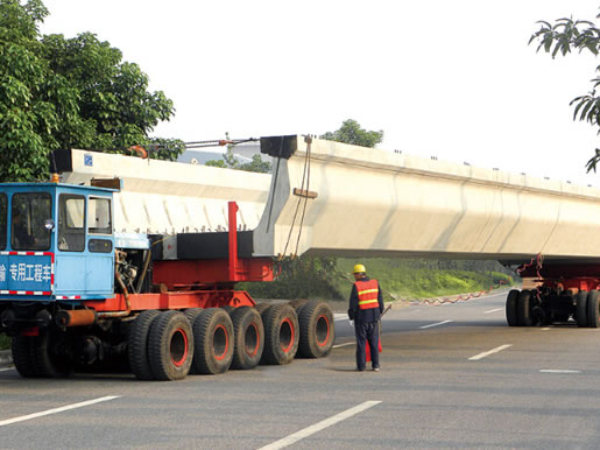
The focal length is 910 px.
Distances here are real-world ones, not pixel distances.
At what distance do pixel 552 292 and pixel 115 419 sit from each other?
1813 centimetres

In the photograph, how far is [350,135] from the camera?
135 feet

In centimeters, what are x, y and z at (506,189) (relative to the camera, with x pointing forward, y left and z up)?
(1926, -439, 76)

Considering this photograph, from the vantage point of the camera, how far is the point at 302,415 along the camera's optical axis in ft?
31.7

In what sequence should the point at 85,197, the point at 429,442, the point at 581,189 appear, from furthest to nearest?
1. the point at 581,189
2. the point at 85,197
3. the point at 429,442

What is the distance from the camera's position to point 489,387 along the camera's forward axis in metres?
12.0

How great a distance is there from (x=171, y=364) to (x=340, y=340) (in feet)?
25.8

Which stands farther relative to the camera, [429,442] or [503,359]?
[503,359]

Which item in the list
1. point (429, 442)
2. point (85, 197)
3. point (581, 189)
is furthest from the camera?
point (581, 189)

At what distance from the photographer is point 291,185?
1346 cm

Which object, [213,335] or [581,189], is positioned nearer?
[213,335]

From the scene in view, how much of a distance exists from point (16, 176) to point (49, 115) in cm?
168

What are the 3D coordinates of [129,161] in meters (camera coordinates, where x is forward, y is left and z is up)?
(15.42, 2.89, 1.08)

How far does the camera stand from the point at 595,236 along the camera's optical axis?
24.2 meters

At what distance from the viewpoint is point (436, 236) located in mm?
17395

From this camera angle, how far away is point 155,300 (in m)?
13.4

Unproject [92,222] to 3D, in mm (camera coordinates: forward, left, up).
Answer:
(12130, 2775, 39)

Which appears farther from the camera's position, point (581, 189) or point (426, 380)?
point (581, 189)

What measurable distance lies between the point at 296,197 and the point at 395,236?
319 centimetres

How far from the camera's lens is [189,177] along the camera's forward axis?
16.6 metres

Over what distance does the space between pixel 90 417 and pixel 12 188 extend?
3815mm

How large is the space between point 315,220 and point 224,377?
2.84 meters

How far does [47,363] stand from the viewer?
13.1 metres
